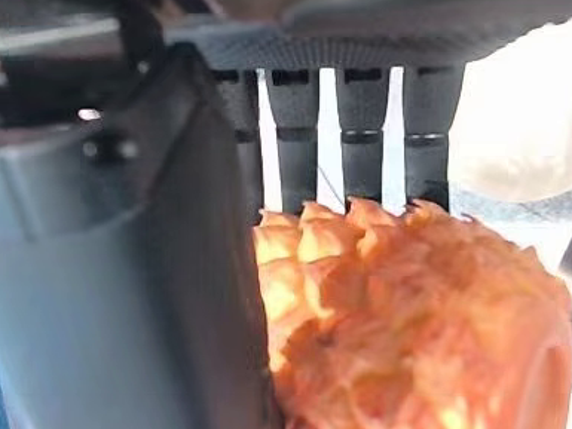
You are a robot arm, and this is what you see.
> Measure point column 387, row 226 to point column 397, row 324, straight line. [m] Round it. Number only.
0.03
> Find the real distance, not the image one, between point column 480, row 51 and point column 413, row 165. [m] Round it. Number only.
0.06
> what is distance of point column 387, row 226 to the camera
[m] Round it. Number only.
0.12
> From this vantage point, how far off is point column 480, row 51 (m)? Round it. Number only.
0.09
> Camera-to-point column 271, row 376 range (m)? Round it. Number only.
0.08
